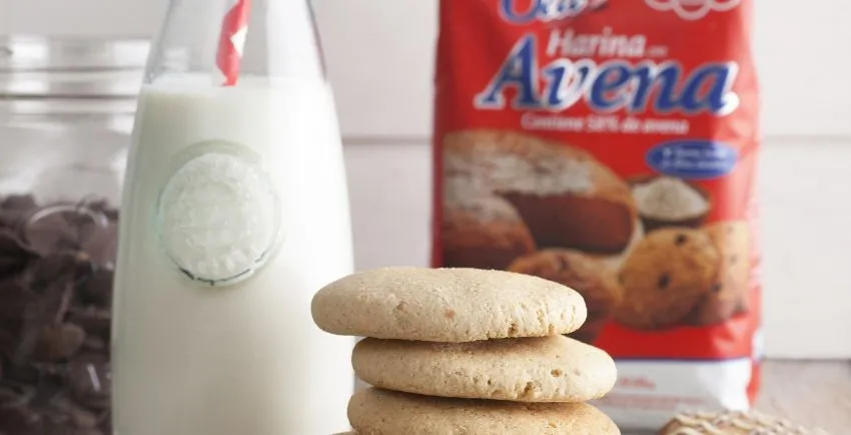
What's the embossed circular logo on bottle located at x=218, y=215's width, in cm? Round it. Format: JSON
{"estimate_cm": 3}
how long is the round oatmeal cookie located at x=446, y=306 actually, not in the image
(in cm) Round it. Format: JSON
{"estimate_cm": 7}
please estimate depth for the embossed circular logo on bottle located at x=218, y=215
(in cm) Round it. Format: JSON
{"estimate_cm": 41}
